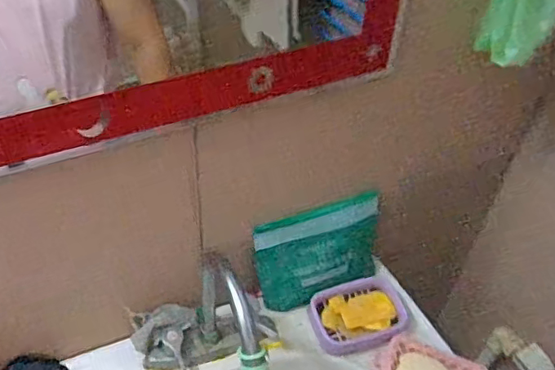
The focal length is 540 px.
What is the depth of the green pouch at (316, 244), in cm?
76.2
